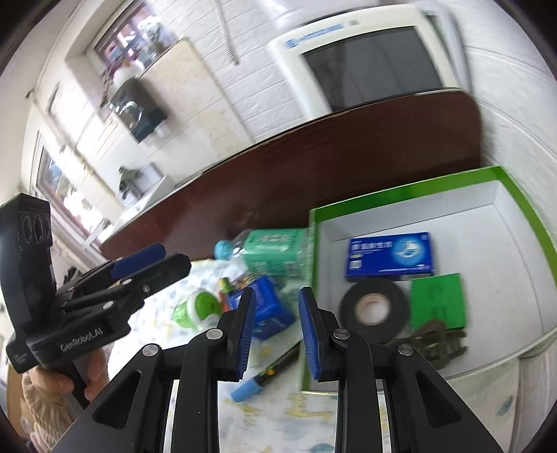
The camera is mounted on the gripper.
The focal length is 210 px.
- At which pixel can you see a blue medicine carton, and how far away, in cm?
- 389,256, 21 cm
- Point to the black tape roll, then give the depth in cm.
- 372,307, 19 cm
